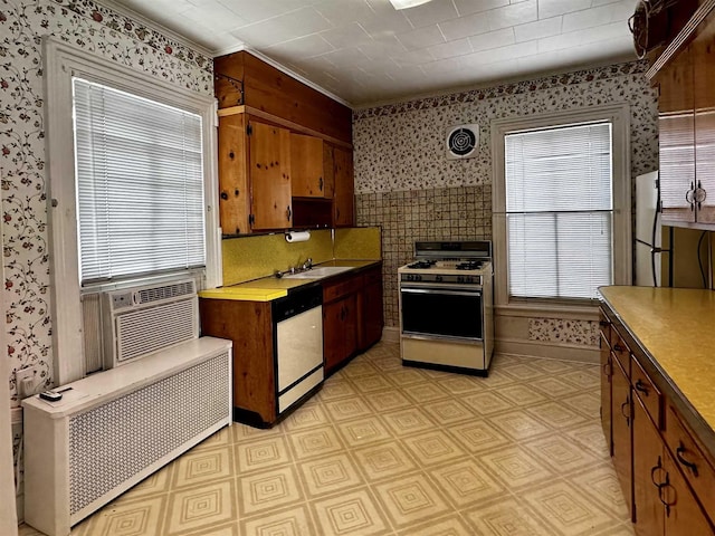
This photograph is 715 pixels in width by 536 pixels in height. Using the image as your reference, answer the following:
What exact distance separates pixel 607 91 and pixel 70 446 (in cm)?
452

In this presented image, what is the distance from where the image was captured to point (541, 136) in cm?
398

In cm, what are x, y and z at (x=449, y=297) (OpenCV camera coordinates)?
(80, 26, 368)

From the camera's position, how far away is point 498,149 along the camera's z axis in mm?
4094

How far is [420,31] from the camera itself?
116 inches

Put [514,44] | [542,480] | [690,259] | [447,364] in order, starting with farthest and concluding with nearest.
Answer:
[447,364]
[514,44]
[690,259]
[542,480]

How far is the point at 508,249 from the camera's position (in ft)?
13.7

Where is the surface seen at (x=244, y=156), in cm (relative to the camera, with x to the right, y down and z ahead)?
(-81, -79, 304)

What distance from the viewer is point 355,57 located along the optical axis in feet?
11.0

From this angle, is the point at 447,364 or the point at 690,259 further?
the point at 447,364

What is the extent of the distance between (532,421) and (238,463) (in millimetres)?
1887

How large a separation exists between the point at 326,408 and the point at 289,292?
36.0 inches

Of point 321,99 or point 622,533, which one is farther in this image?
point 321,99

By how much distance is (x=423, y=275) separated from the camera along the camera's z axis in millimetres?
3770

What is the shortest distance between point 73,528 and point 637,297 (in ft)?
9.71

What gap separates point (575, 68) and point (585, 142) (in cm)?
64

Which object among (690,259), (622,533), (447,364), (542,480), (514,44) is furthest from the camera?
(447,364)

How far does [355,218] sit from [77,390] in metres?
3.28

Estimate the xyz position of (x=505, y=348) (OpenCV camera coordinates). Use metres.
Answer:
(1.47, 0.80, 4.22)

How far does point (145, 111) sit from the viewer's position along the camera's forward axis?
2.63m

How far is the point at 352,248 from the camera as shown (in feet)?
16.0

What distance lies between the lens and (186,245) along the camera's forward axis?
2.93 m

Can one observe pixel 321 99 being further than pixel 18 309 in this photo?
Yes
